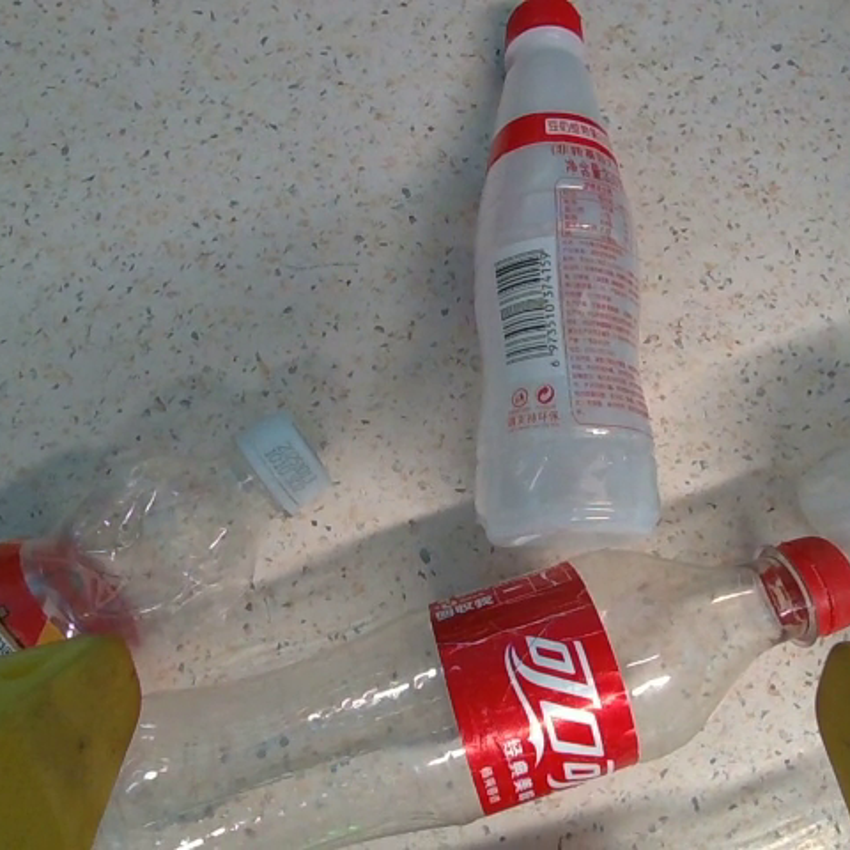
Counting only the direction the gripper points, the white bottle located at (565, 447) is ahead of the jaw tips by 0.10 meters.
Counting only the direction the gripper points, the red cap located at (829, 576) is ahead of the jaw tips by 0.10 meters.
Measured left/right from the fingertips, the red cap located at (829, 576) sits 0.11 meters right.
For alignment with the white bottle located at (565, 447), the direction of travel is right.
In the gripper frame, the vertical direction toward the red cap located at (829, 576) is down.
